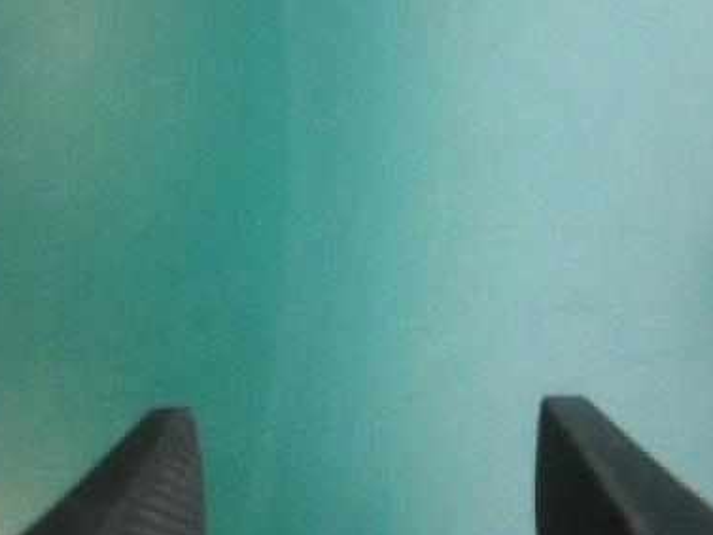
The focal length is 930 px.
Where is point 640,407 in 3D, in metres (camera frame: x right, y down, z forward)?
(0.092, 0.045, 0.307)

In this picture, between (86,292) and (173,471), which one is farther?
(86,292)

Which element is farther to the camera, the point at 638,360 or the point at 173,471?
the point at 638,360

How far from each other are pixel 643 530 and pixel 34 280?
27.2 cm

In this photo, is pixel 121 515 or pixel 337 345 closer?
pixel 121 515

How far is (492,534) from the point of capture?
29.7 centimetres

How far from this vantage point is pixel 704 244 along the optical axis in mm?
321

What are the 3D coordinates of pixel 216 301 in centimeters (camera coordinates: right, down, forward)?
(-4.7, 1.1, 31.8)

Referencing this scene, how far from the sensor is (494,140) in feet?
1.090

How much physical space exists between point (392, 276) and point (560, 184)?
0.068m

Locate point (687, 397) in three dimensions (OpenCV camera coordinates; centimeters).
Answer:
(10.7, 4.2, 30.7)

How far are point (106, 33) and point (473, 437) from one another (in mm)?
197

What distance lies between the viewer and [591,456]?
0.325 ft

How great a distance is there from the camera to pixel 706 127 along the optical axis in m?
0.333

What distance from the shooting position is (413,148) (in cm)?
33.2

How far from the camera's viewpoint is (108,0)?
34.9 cm

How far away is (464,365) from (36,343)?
0.142m

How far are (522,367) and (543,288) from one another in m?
0.028

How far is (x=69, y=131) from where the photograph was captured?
0.335 m

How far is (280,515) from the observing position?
30.0 cm

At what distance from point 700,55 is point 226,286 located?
19.1cm
